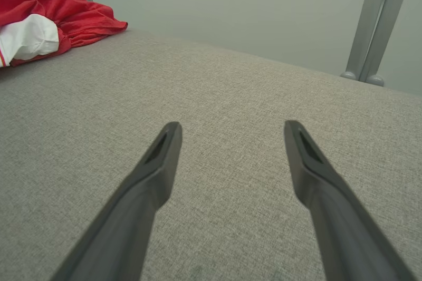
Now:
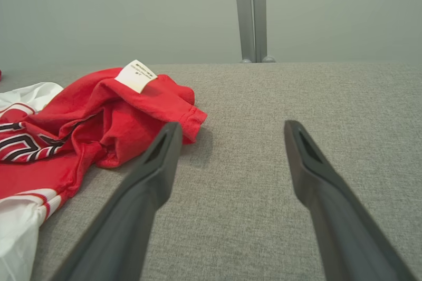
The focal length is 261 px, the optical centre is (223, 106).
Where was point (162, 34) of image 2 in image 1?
[266, 23]
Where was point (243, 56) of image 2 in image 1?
[348, 68]
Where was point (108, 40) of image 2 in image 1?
[209, 16]
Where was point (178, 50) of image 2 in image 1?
[277, 44]
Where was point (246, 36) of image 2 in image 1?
[358, 46]
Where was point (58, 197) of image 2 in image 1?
hidden
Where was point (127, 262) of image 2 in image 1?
on the gripper
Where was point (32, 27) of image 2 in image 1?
out of view
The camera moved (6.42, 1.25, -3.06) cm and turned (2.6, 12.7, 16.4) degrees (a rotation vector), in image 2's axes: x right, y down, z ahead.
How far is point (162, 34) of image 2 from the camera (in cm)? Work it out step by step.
Same point in image 1: (266, 23)
Lens distortion: small
Corrected for the turn = (266, 23) rotated by (-2.6, -12.7, -16.4) degrees = (185, 35)
Shift in x = 185 − 162 = 23 px
Pixels from centre = 185 − 223 = -38 px
Depth = (focal length × move right − pixels from centre × move ahead) / shift = (261 × 6.42 − (-38) × (-3.06)) / 23 = (1675.62 − 116.28) / 23 = 1559.34 / 23 = 67.8 cm
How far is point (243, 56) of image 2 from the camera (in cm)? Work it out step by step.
Same point in image 1: (348, 68)
Lens distortion: small
Corrected for the turn = (348, 68) rotated by (-2.6, -12.7, -16.4) degrees = (270, 59)
Shift in x = 270 − 243 = 27 px
Pixels from centre = 270 − 223 = 47 px
Depth = (focal length × move right − pixels from centre × move ahead) / shift = (261 × 6.42 − 47 × (-3.06)) / 27 = (1675.62 − (-143.82)) / 27 = 1819.44 / 27 = 67.4 cm
